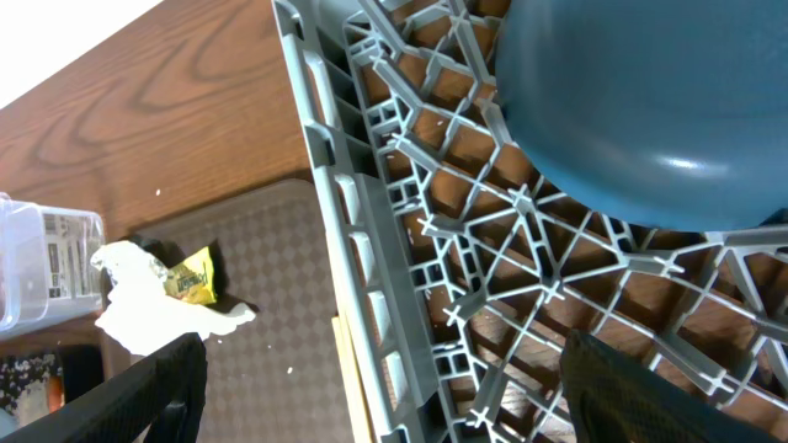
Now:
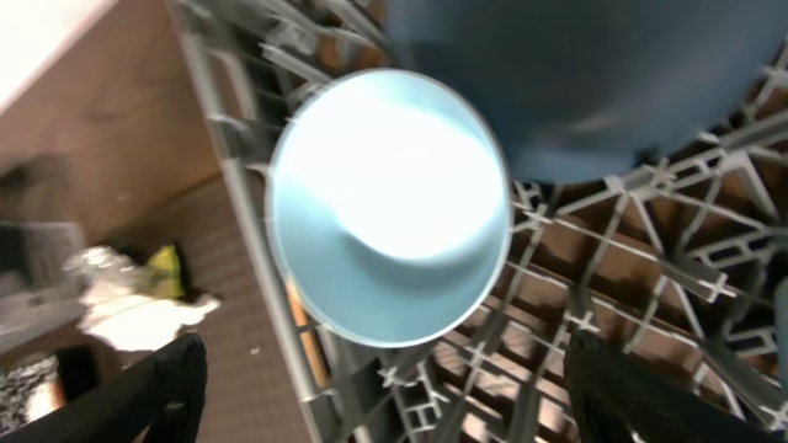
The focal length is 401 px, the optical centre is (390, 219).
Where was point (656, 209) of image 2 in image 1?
[752, 267]
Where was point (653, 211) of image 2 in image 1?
[749, 267]
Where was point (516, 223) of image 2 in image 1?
[602, 265]
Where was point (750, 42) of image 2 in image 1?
out of view
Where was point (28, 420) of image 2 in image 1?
[19, 418]
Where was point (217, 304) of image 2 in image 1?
[253, 315]
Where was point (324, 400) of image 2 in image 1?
[396, 434]
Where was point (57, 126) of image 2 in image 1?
[95, 111]
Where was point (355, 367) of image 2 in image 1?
[421, 401]
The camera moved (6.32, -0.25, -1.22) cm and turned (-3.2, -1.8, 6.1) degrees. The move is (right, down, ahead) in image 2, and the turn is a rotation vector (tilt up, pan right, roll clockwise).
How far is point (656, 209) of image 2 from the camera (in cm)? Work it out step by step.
In image 1: (752, 267)
Lens distortion: small
Corrected for the turn = (752, 267) rotated by (3.2, 1.8, -6.1) degrees = (777, 205)
Disparity in x = 777 − 656 = 121 px
Pixels from centre = 777 − 390 = 387 px
Depth = (focal length × move right − pixels from centre × move ahead) ÷ disparity = (401 × 6.32 − 387 × (-1.22)) ÷ 121 = (2534.32 − (-472.14)) ÷ 121 = 3006.46 ÷ 121 = 24.8 cm
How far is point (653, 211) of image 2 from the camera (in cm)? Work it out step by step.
In image 1: (749, 267)
Lens distortion: small
Corrected for the turn = (749, 267) rotated by (3.2, 1.8, -6.1) degrees = (773, 205)
Disparity in x = 773 − 653 = 120 px
Pixels from centre = 773 − 390 = 383 px
Depth = (focal length × move right − pixels from centre × move ahead) ÷ disparity = (401 × 6.32 − 383 × (-1.22)) ÷ 120 = (2534.32 − (-467.26)) ÷ 120 = 3001.58 ÷ 120 = 25.0 cm
